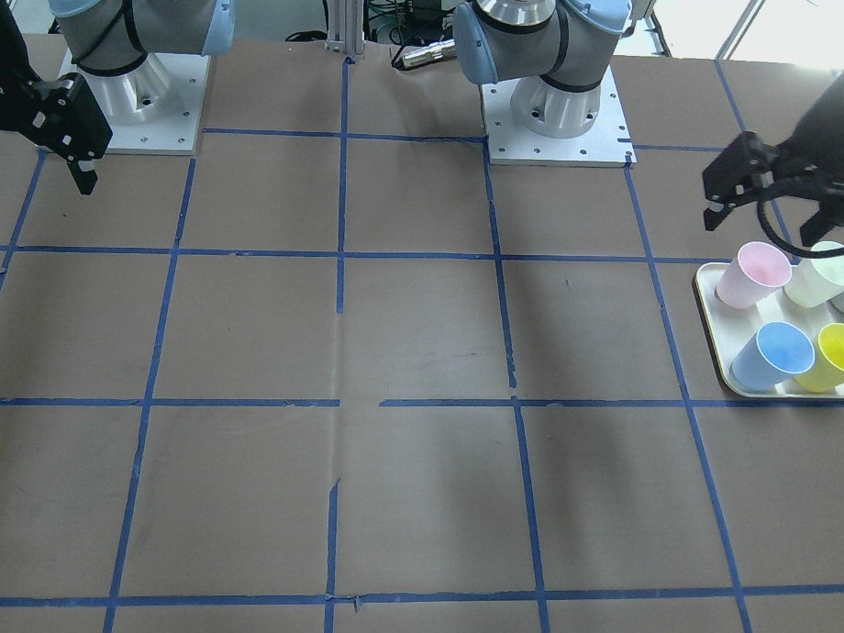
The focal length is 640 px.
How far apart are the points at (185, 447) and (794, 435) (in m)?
0.806
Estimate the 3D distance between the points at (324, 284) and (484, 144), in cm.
38.5
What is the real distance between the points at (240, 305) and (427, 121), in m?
0.463
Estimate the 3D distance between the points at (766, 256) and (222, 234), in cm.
80.3
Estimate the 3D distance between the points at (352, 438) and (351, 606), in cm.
19.8
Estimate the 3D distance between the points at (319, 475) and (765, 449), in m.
0.590
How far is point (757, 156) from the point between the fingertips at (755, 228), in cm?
11.8
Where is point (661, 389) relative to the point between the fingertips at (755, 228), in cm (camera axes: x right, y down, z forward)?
4.0, 18.5, 29.6
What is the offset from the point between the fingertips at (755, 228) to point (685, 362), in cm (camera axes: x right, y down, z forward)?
8.4, 15.0, 31.9
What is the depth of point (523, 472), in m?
0.816
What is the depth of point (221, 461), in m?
0.805
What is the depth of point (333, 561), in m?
0.751
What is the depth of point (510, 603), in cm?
74.0
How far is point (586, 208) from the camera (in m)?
1.037
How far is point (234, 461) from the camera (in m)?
0.805
